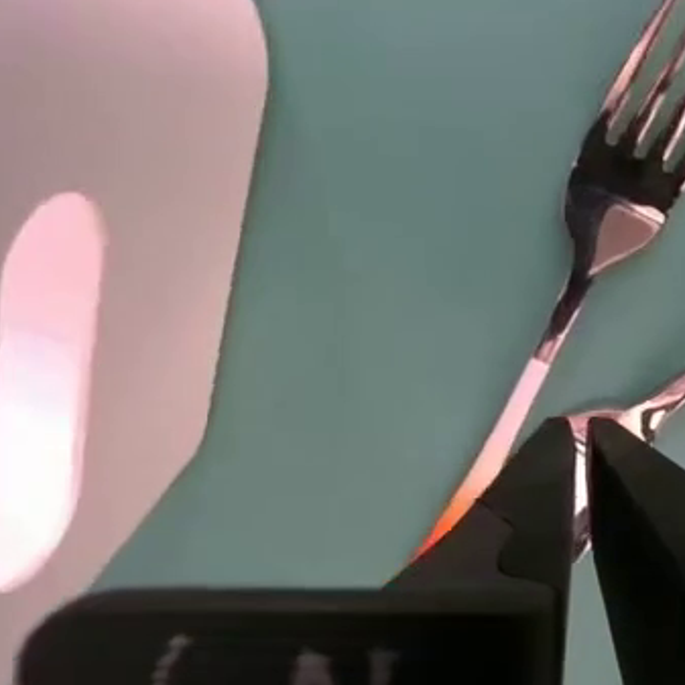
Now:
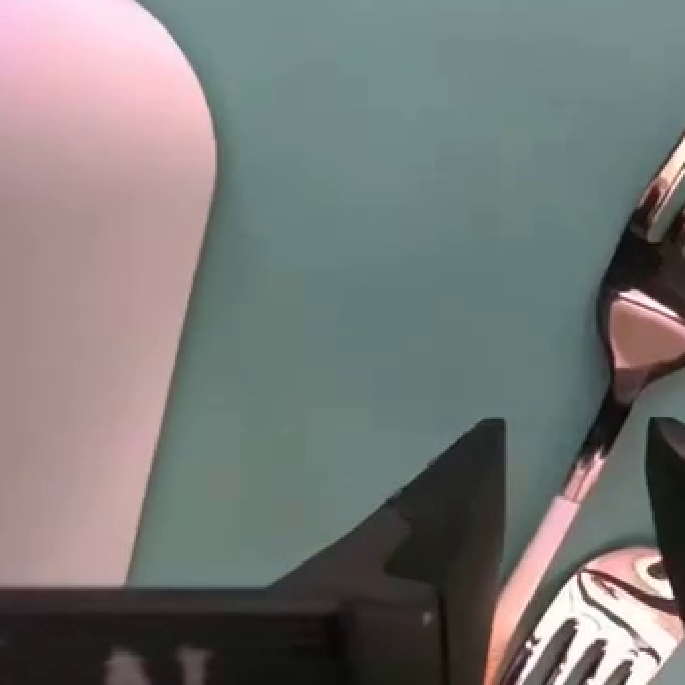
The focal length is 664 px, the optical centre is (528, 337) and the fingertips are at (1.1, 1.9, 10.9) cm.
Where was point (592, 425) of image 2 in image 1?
[561, 296]
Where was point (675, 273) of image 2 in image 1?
[630, 171]
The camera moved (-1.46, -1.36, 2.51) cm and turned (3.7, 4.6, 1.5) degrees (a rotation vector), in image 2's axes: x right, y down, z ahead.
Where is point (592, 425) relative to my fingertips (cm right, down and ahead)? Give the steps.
Match in image 1: (561, 296)
Lens distortion: small
With the camera's turn undone = (561, 296) rotated by (-3.7, -4.6, -1.5) degrees = (507, 339)
Parallax in y = 339 - 425 = -86 px
Pixels from centre = 339 - 337 = 2 px
Depth = (focal length · move down - pixels from centre · move ahead) / parallax = (664 · (-1.36) - 2 · 2.51) / (-86) = (-903.04 - 5.02) / (-86) = -908.06 / (-86) = 10.6 cm
Right of the camera = (x - centre x) · depth / focal length = (592 - 528) · 10.6 / 664 = 1.0 cm
Down from the camera = (y - centre y) · depth / focal length = (425 - 337) · 10.6 / 664 = 1.4 cm
Offset = (right, down, depth) - fingertips = (1.0, 1.4, 10.6) - (1.1, 1.9, 10.9) = (-0.1, -0.5, -0.3) cm
Would the fingertips close on that exact spot? yes
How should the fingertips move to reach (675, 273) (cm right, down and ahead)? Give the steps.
Match in image 1: (630, 171)
Lens distortion: small
With the camera's turn undone = (630, 171) rotated by (-3.7, -4.6, -1.5) degrees = (571, 215)
Parallax in x = 571 - 675 = -104 px
Pixels from centre = 571 - 528 = 43 px
Depth = (focal length · move right - pixels from centre · move ahead) / parallax = (664 · (-1.46) - 43 · 2.51) / (-104) = (-969.44 - 107.93) / (-104) = -1077.37 / (-104) = 10.4 cm
Right of the camera = (x - centre x) · depth / focal length = (675 - 528) · 10.4 / 664 = 2.3 cm
Down from the camera = (y - centre y) · depth / focal length = (273 - 337) · 10.4 / 664 = -1.0 cm
Offset = (right, down, depth) - fingertips = (2.3, -1.0, 10.4) - (1.1, 1.9, 10.9) = (1.2, -2.9, -0.5) cm
Would the fingertips close on that exact spot? no
